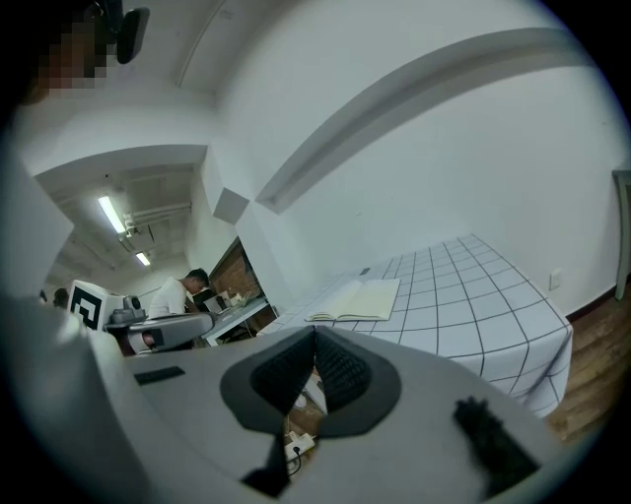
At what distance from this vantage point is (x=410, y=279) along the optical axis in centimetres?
43.6

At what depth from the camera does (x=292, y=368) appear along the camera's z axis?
0.252 feet

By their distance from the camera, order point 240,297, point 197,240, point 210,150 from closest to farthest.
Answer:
point 210,150
point 240,297
point 197,240

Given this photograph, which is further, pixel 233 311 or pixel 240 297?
pixel 240 297

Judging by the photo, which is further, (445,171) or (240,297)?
(240,297)

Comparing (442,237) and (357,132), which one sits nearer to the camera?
(442,237)

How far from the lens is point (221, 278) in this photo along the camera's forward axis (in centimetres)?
256.1

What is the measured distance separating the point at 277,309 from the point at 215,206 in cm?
99.7

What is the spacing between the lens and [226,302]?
1696 millimetres

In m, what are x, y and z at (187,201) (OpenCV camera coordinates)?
(-2.570, -1.006, 2.297)

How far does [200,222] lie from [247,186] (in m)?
1.833

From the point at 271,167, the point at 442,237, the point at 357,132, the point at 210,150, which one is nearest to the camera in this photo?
the point at 442,237

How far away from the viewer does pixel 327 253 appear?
3.135 feet

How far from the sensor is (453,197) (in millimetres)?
480

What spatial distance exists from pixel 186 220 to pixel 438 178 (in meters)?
4.379

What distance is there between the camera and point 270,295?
1.196 meters

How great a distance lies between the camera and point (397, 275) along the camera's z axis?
0.511 metres

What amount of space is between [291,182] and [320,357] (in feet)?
3.363

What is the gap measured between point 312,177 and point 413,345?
2.969 ft

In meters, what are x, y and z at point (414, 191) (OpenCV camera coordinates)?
(0.429, -0.272, 0.570)

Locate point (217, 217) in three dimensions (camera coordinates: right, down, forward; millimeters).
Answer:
(-873, -305, 1129)

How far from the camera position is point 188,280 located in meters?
1.194

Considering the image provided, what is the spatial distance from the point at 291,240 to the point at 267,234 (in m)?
0.189
